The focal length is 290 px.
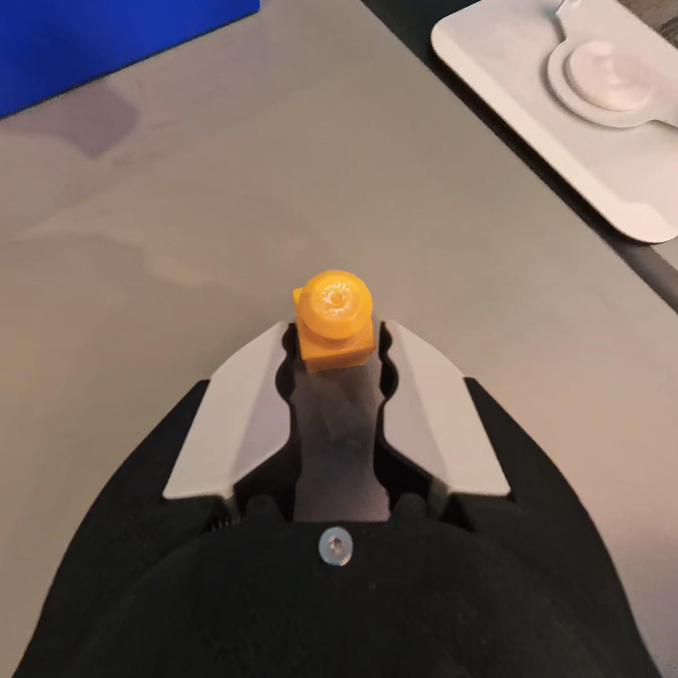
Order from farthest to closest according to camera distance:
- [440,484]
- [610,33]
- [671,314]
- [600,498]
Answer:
[610,33], [671,314], [600,498], [440,484]

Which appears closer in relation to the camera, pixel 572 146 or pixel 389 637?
pixel 389 637

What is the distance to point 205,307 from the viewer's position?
0.528ft

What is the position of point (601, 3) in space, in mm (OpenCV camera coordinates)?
(208, -266, 232)

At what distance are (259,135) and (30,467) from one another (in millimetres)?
220

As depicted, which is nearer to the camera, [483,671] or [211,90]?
[483,671]

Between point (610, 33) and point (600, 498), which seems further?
point (610, 33)

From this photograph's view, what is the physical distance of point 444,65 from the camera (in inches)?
8.57

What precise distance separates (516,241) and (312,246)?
126mm

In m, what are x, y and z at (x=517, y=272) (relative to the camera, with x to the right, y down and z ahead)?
(0.107, -0.040, 0.176)

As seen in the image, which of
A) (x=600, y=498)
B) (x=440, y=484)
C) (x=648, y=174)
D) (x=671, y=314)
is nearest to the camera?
(x=440, y=484)

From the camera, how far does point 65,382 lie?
14.7 cm

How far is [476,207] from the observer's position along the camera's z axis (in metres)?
0.19

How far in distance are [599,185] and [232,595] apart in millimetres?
274

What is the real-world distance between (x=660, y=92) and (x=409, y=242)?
22.4 cm

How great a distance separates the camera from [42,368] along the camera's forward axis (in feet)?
0.49

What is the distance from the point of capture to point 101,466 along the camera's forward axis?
138mm

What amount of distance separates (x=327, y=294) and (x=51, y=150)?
213 mm

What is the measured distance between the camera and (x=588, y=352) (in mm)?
165

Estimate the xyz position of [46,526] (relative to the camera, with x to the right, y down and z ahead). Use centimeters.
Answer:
(-13.0, 8.3, 13.1)

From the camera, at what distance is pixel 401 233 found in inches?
7.05

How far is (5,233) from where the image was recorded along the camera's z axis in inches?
6.53

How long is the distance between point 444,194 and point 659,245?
141 mm
